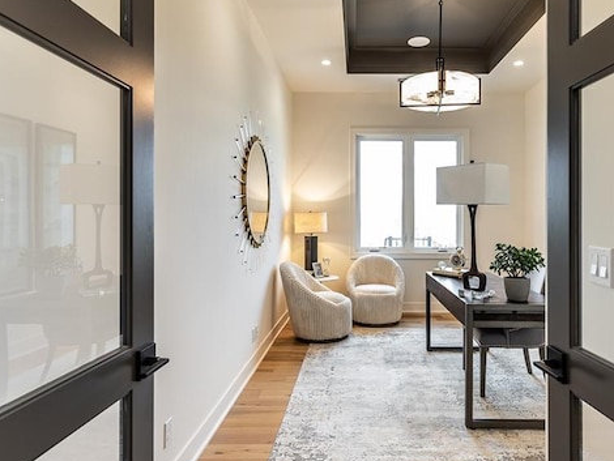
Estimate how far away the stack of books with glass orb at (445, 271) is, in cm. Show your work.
Edges: (432, 269), (462, 275)
Actual size ≈ 26.7 cm
Apparent size = √((462 − 432)² + (275 − 269)²) = 31 px
Focal length ≈ 440 px
Distance = focal length × actual size / apparent size = 440 × 26.7 / 31 = 379.0 cm
